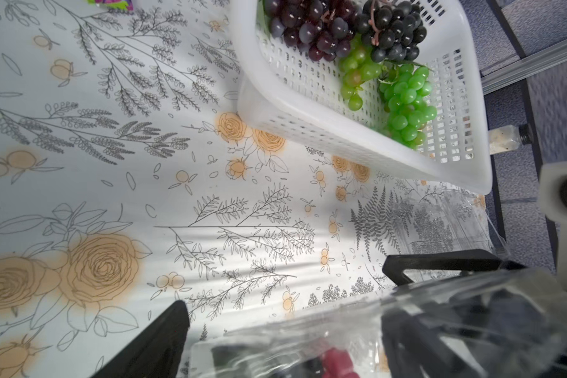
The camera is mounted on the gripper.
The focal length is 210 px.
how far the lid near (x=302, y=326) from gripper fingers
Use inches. 5.8 inches
